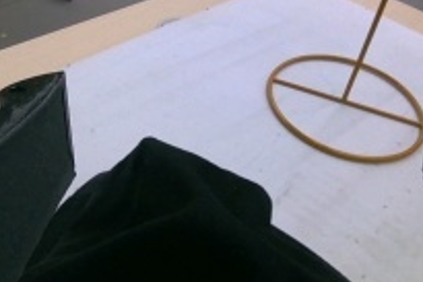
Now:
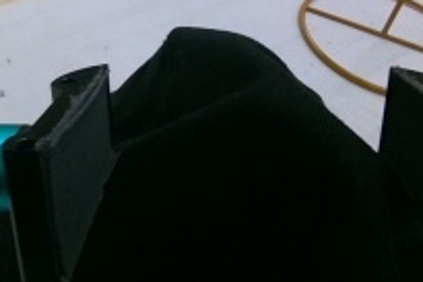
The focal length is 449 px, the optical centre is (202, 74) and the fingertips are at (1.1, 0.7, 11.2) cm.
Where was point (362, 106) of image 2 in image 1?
[326, 171]
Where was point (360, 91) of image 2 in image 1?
[324, 157]
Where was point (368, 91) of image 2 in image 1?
[332, 157]
